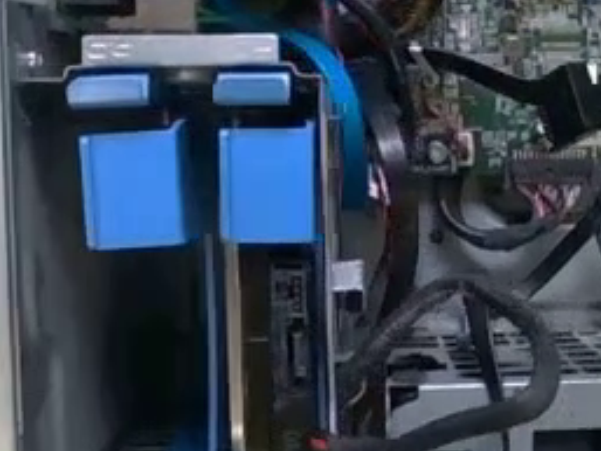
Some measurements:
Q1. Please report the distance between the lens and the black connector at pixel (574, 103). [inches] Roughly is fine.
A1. 7

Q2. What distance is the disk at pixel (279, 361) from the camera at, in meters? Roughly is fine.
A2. 0.22

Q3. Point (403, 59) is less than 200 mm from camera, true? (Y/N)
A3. N

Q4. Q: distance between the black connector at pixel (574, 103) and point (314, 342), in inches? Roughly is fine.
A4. 4

